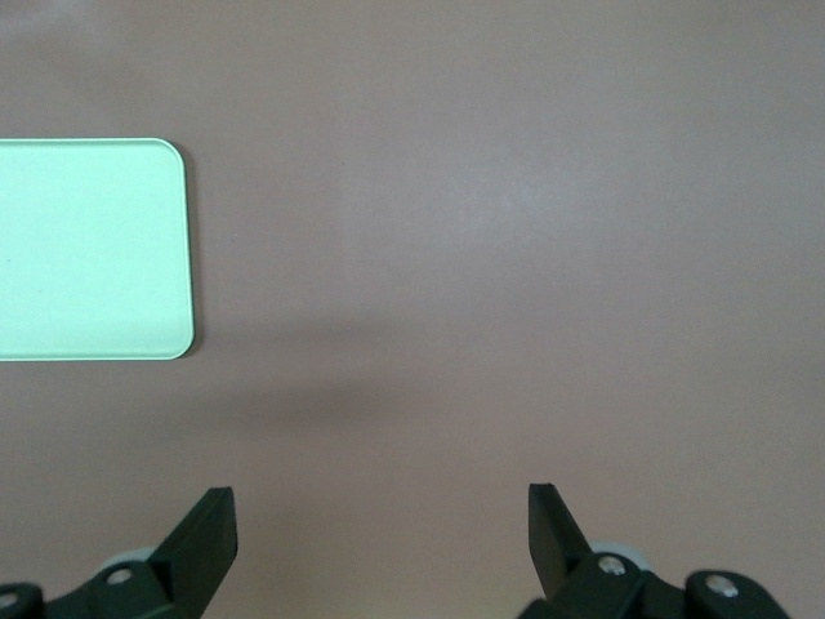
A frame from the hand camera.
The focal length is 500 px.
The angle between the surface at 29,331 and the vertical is 88 deg.
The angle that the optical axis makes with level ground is 84 deg.
